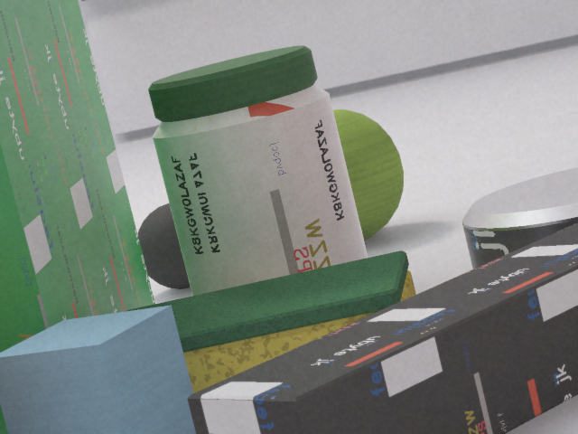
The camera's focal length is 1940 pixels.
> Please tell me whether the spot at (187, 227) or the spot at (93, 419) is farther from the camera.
the spot at (187, 227)
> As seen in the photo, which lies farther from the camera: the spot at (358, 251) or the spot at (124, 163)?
the spot at (124, 163)
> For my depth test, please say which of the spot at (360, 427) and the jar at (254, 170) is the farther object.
the jar at (254, 170)
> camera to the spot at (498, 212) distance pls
676 mm
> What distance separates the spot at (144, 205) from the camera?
1226 mm
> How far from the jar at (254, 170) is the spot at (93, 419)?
164 mm
